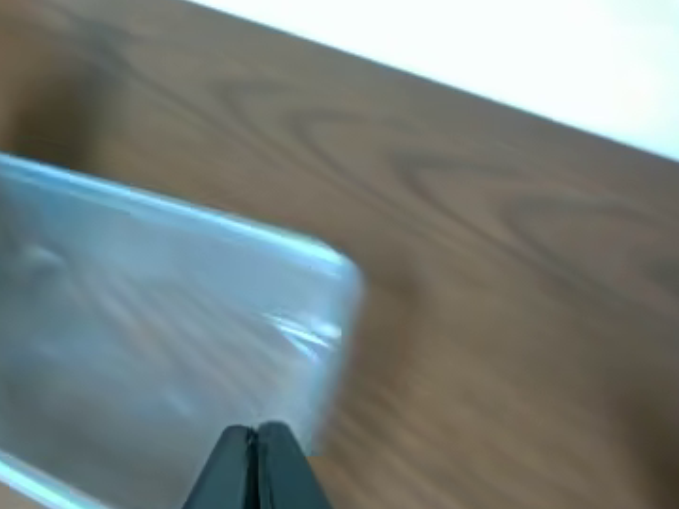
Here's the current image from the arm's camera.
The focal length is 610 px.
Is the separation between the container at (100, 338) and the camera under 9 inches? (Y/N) N
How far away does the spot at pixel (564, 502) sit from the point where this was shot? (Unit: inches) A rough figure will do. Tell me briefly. 14 inches from the camera.
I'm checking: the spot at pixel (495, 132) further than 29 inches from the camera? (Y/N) N
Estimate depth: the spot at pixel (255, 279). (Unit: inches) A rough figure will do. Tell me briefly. That's 18 inches.
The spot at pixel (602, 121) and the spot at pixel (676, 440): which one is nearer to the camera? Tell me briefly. Closer: the spot at pixel (676, 440)
